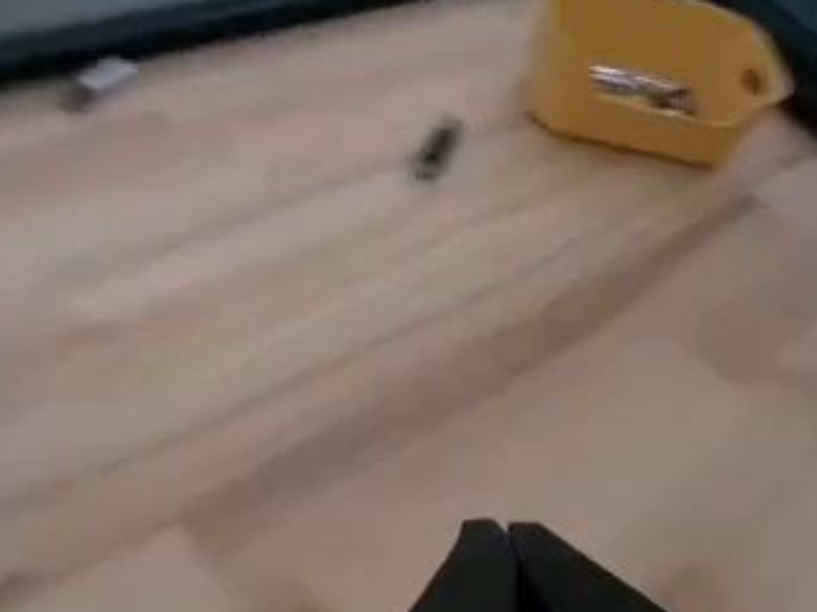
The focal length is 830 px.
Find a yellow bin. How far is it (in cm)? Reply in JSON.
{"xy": [656, 75], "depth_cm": 56.4}
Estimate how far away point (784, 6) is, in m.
0.672
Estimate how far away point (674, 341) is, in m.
0.430
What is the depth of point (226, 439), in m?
0.330
